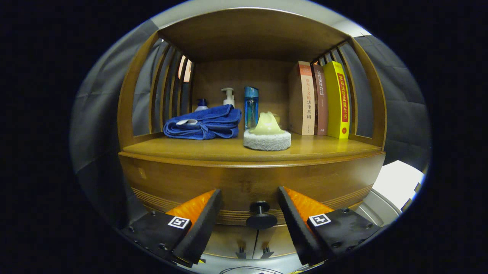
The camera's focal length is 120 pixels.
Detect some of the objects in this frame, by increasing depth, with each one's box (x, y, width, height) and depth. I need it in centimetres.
round scrub brush: [244, 112, 47, 39]; 18.1 cm
yellow book: [323, 61, 27, 78]; 26.7 cm
blue towel: [164, 104, 77, 36]; 26.7 cm
brown book: [311, 64, 17, 71]; 30.6 cm
brown book: [288, 61, 27, 74]; 33.6 cm
blue bottle: [244, 86, 15, 43]; 42.0 cm
white pump bottle: [221, 88, 14, 19]; 45.5 cm

